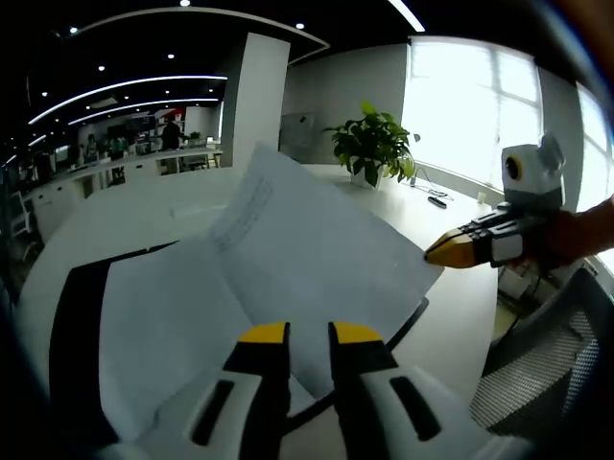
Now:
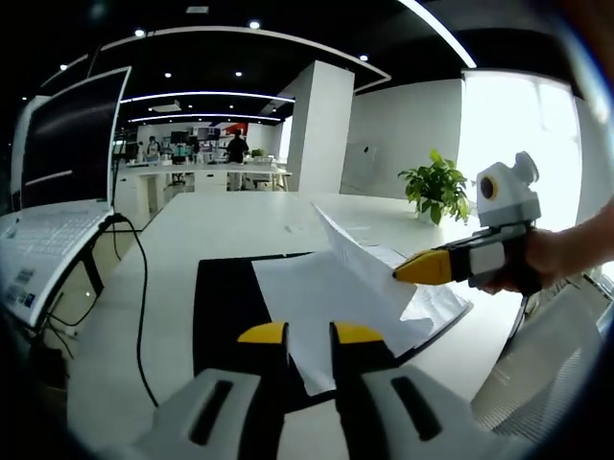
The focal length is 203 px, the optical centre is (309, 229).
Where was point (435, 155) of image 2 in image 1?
[368, 109]
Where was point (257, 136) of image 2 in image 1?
[195, 119]
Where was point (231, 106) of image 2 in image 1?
[167, 92]
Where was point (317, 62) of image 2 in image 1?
[250, 35]
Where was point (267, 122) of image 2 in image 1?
[205, 103]
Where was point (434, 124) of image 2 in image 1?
[375, 88]
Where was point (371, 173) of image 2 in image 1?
[309, 144]
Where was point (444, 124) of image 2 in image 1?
[386, 88]
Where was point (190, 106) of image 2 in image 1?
[126, 98]
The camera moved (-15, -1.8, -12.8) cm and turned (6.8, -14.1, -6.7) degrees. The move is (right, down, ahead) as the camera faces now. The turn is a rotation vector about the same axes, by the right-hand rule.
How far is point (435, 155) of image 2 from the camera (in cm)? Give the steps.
Match in image 1: (368, 109)
Lens distortion: too large to triangulate
Estimated depth ≈ 85.1 cm
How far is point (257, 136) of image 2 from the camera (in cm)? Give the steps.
Match in image 1: (195, 119)
Lens distortion: too large to triangulate
Estimated depth ≈ 599.8 cm
